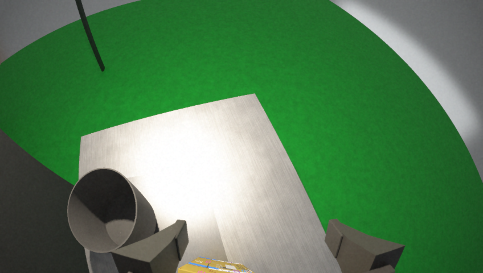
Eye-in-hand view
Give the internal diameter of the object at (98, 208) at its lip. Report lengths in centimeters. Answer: About 13.1 cm.
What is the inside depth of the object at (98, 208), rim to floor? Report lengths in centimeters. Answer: About 11.7 cm.
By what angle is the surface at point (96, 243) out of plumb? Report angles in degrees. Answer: About 3°.
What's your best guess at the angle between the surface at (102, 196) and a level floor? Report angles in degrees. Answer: About 85°.
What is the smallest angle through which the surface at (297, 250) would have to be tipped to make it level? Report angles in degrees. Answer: About 0°.
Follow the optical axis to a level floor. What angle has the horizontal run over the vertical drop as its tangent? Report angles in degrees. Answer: About 33°.
